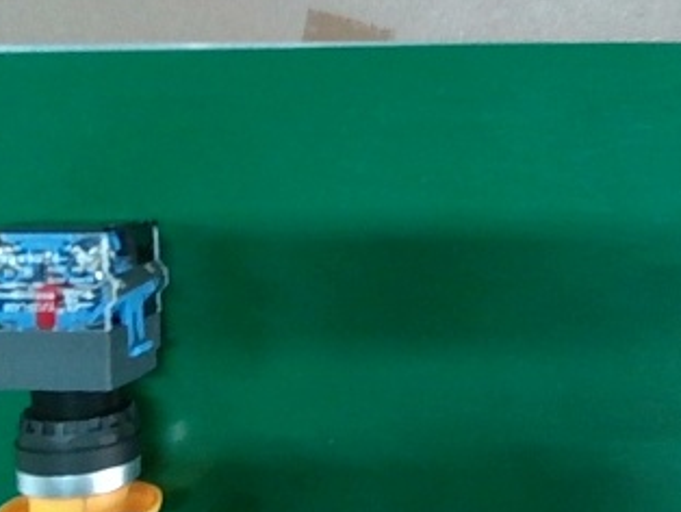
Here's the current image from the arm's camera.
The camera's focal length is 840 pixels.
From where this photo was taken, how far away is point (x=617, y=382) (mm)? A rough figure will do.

206

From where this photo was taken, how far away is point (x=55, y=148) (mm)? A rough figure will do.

227

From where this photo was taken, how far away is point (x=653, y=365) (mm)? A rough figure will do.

204

